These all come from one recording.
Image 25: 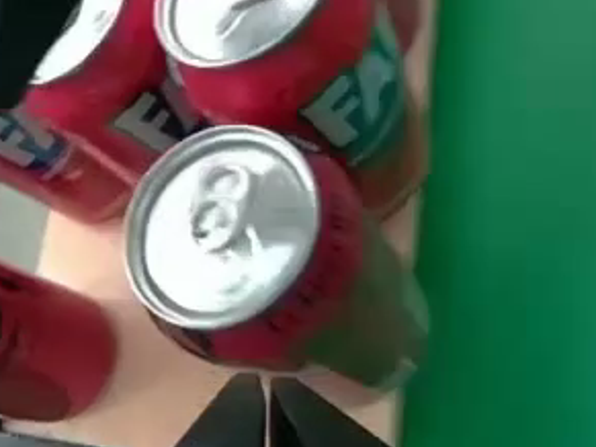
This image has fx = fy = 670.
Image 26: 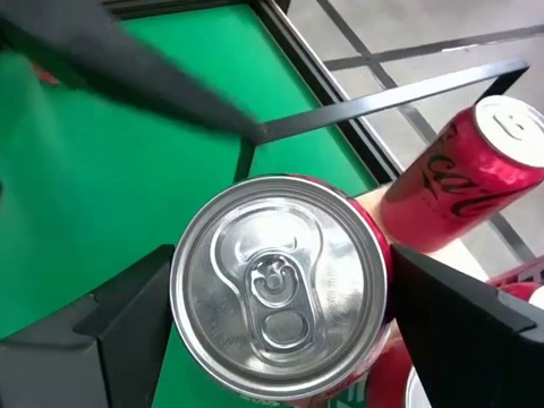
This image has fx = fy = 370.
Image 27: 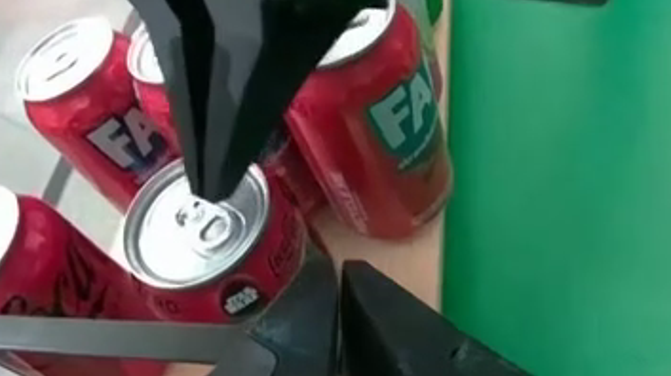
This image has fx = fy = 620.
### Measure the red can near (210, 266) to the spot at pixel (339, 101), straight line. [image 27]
As the crow flies, the red can near (210, 266) to the spot at pixel (339, 101) is 8.4cm.

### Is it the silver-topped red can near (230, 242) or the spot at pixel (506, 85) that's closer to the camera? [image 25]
Between the silver-topped red can near (230, 242) and the spot at pixel (506, 85), the lens is nearest to the silver-topped red can near (230, 242).

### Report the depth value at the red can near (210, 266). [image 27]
The red can near (210, 266) is at a depth of 18.9cm.

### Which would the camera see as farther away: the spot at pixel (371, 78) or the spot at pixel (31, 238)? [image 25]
Of the spot at pixel (371, 78) and the spot at pixel (31, 238), the one farther from the camera is the spot at pixel (31, 238).

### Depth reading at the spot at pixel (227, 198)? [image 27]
The z-distance from the camera to the spot at pixel (227, 198) is 19.1cm.

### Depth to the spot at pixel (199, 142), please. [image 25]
The range from the camera to the spot at pixel (199, 142) is 17.8cm.

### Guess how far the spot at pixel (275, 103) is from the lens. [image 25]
Along the camera's viewing axis, the spot at pixel (275, 103) is 19.2cm out.

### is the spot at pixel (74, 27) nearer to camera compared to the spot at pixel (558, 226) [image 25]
yes

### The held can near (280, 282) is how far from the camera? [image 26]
Looking through the camera, the held can near (280, 282) is about 8.6cm away.

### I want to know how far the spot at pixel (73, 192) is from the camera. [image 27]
Along the camera's viewing axis, the spot at pixel (73, 192) is 174.7cm out.

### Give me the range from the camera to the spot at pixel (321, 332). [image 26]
The spot at pixel (321, 332) lies at roughly 8.3cm from the camera.

